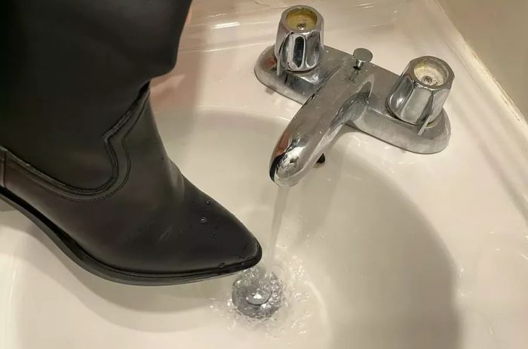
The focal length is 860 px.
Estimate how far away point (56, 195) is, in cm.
54.9
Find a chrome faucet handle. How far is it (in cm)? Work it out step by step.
Pixel: (421, 91)
Opposite edges: (403, 120), (440, 60)
Size in the image = √((440 - 403)² + (120 - 60)²) = 70 px
Physical size ≈ 5.2 cm
Distance = focal length × physical size / size in the image = 860 × 5.2 / 70 = 63.9 cm
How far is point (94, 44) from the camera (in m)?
0.47
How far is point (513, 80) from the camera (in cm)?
65.6
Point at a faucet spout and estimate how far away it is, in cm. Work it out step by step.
Pixel: (320, 122)
Opposite edges: (274, 181), (361, 69)
Size in the image = √((361 - 274)² + (181 - 69)²) = 142 px
Physical size ≈ 9.6 cm
Distance = focal length × physical size / size in the image = 860 × 9.6 / 142 = 58.1 cm
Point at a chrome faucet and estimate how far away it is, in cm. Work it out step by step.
Pixel: (348, 96)
Opposite edges: (256, 76), (446, 115)
Size in the image = √((446 - 256)² + (115 - 76)²) = 194 px
Physical size ≈ 14.3 cm
Distance = focal length × physical size / size in the image = 860 × 14.3 / 194 = 63.4 cm
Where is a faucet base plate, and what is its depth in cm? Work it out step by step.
Pixel: (371, 112)
Opposite edges: (259, 57), (448, 141)
Size in the image = √((448 - 259)² + (141 - 57)²) = 207 px
Physical size ≈ 15.6 cm
Distance = focal length × physical size / size in the image = 860 × 15.6 / 207 = 64.8 cm
